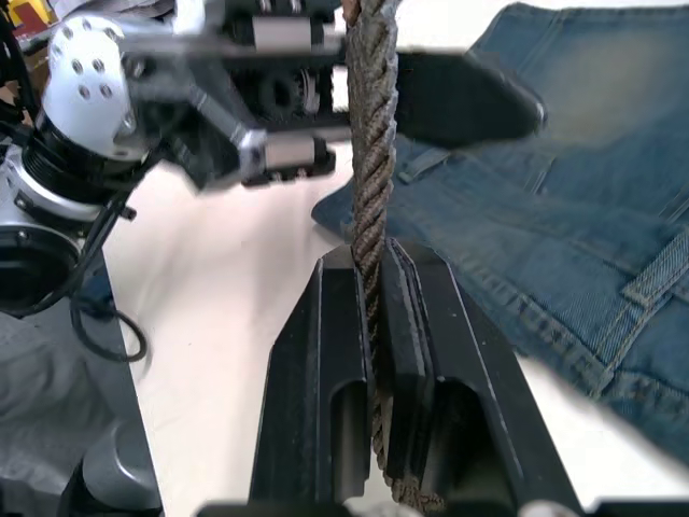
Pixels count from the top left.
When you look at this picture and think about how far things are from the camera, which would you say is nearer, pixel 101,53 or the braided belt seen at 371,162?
The braided belt seen at 371,162
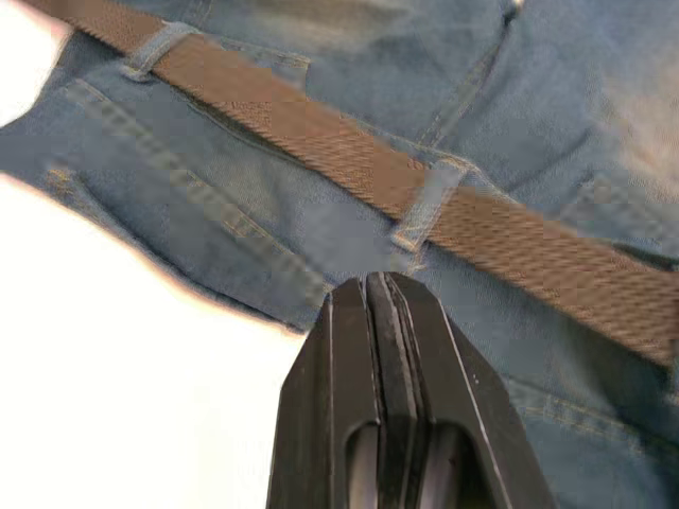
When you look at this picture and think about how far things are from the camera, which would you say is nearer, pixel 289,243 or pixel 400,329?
Pixel 400,329
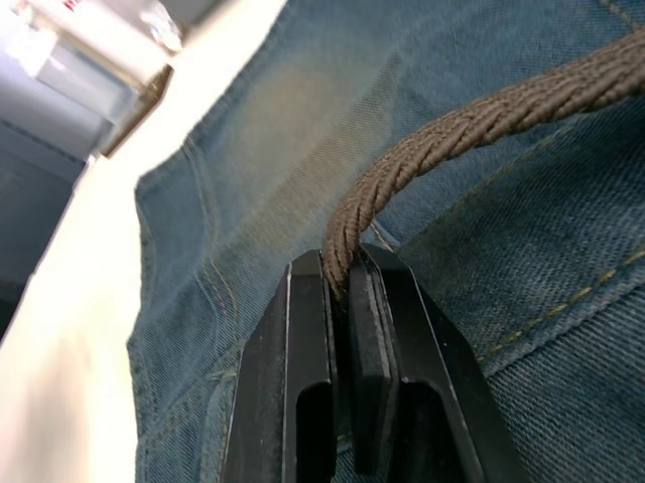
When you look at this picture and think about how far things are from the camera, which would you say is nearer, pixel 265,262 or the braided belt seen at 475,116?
The braided belt seen at 475,116
